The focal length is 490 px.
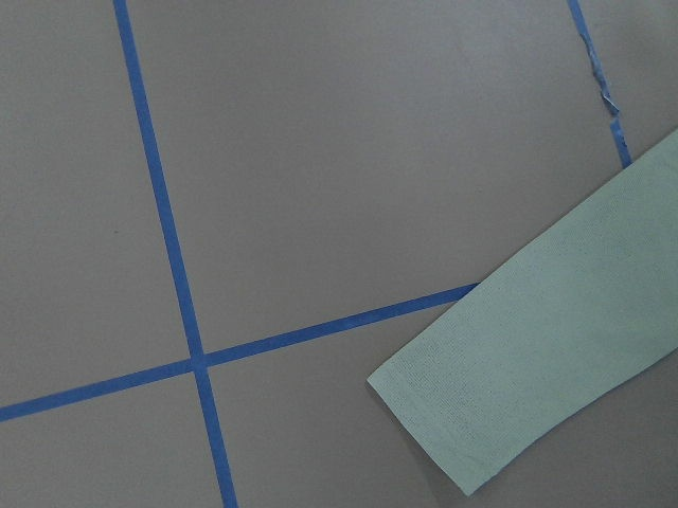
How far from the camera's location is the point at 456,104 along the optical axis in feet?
1.421

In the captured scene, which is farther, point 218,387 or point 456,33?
point 456,33

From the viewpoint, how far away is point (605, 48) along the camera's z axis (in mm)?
458

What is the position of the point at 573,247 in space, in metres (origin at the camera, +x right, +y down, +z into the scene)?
(0.202, -0.009, 0.425)

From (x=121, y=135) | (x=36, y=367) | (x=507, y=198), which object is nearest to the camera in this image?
(x=36, y=367)

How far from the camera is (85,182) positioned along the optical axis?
0.389 meters

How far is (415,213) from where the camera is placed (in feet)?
1.364

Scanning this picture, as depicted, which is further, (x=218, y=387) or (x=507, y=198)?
(x=507, y=198)

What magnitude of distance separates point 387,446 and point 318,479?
0.059 m

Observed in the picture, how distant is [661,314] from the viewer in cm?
42.4

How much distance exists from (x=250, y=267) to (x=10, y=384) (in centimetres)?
19.6

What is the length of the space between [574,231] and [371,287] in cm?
18.6

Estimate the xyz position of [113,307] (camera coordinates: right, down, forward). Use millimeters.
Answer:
(-173, 39, 379)

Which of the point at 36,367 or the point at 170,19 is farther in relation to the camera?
the point at 170,19

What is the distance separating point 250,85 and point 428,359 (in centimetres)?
27.1

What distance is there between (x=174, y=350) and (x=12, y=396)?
120mm

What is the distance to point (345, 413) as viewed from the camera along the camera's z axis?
1.274ft

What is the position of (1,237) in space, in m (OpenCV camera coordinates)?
(-0.259, -0.015, 0.376)

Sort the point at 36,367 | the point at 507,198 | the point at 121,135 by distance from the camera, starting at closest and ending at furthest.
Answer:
the point at 36,367, the point at 121,135, the point at 507,198

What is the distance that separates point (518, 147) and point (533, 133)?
2.0cm

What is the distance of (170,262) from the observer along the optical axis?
388 mm

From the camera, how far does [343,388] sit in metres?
0.391

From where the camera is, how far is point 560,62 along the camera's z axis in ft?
1.478
